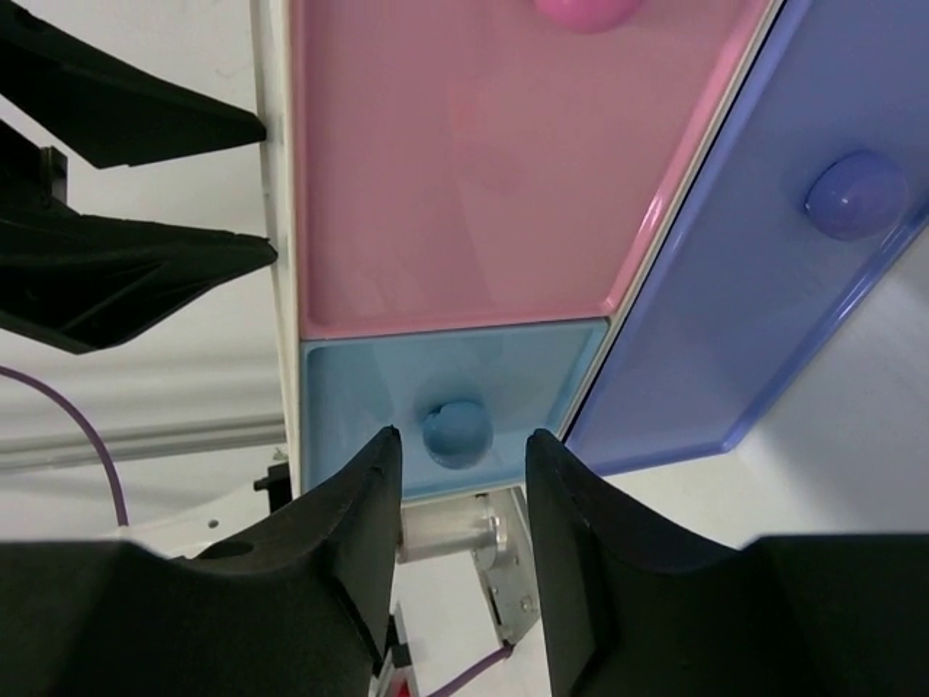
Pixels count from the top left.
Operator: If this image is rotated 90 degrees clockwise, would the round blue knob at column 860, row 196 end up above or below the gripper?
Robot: below
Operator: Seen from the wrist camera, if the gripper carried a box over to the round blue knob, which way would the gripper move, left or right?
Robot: right
